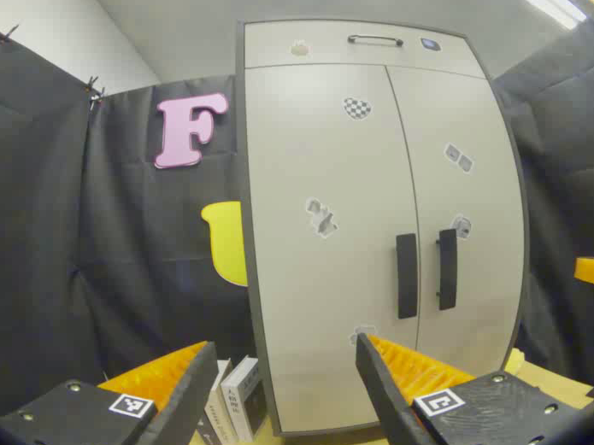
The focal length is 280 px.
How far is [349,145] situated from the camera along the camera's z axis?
396mm

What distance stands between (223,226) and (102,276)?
19.87 inches

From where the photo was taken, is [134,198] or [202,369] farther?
[134,198]

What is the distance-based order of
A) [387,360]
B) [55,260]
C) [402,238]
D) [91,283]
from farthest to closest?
[91,283]
[55,260]
[402,238]
[387,360]

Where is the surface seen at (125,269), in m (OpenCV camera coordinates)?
(-0.583, 0.193, 0.791)

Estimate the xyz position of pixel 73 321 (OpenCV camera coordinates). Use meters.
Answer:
(-0.732, 0.394, 0.620)

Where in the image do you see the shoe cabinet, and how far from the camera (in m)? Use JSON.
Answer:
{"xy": [379, 237], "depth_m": 0.397}

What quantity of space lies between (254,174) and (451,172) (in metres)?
0.327

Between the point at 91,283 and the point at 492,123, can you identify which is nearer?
the point at 492,123

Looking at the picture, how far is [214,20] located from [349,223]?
229.2 centimetres

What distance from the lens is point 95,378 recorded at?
0.609m

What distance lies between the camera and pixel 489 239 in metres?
0.407

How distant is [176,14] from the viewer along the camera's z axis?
1.387m

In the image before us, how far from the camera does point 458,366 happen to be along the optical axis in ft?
1.326

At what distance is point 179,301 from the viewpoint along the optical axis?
2.700 feet

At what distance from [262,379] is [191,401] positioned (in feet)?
1.201

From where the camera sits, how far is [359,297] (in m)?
0.396

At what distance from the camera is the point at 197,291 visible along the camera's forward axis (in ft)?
2.720
